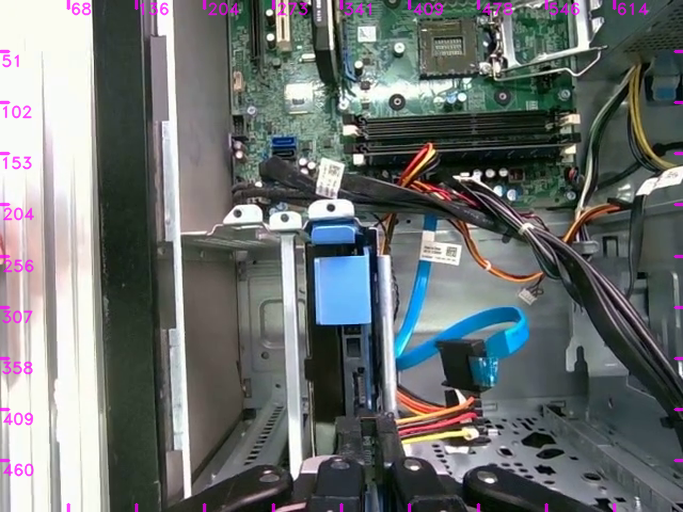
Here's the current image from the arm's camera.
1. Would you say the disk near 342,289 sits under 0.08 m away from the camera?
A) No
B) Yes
A) No
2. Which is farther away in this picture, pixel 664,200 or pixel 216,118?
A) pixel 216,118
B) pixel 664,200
A) pixel 216,118
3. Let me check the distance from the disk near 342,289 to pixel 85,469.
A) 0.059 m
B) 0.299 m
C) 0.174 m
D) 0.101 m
B) 0.299 m
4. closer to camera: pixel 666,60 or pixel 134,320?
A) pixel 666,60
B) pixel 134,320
B) pixel 134,320
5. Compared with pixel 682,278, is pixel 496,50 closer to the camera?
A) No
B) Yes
A) No
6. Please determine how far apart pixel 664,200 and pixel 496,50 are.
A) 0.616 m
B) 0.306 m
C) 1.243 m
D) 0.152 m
D) 0.152 m
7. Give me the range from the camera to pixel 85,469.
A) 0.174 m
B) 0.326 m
B) 0.326 m
